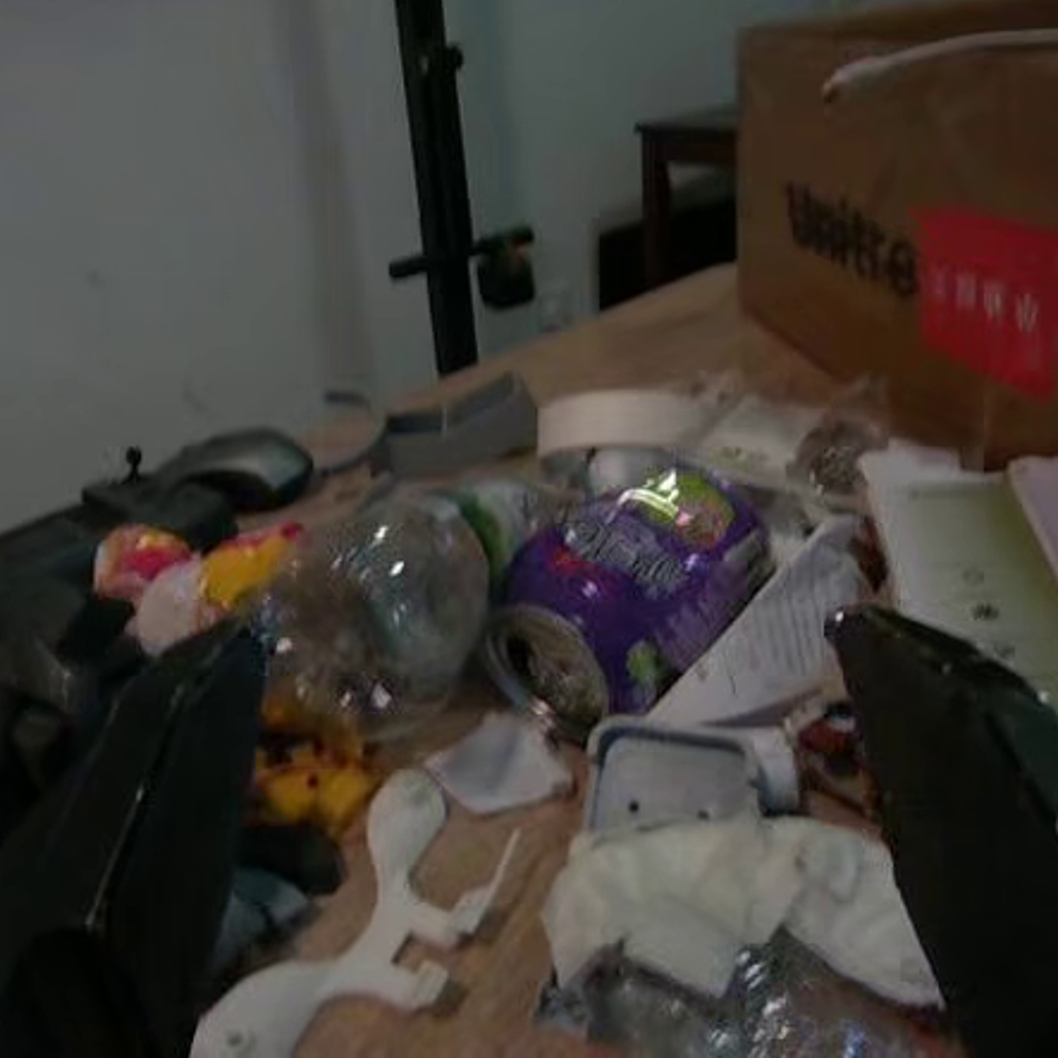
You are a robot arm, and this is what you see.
- How long is the purple can at pixel (624, 591), measured along its longest visible side, in cm? Number only.
= 10.3
- The purple can at pixel (624, 591) — how wide is it in reality, in cm? Number only.
= 6.1
- So how far away from us is the purple can at pixel (624, 591) in this picture, in cm? Number only.
= 30.8
